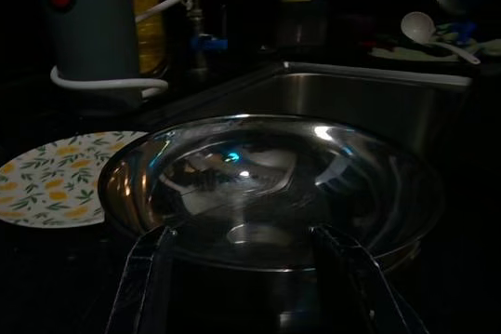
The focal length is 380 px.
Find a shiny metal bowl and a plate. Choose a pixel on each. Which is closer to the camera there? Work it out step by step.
Shiny metal bowl: pixel (243, 183), depth ≈ 24.7 cm
Plate: pixel (44, 188), depth ≈ 34.3 cm
Compare the depths: 24.7 < 34.3
Closer to the camera: shiny metal bowl
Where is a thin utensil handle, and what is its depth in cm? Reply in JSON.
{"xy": [464, 53], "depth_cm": 73.9}
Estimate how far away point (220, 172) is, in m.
0.247
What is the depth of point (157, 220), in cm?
19.8
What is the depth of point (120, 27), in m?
0.485
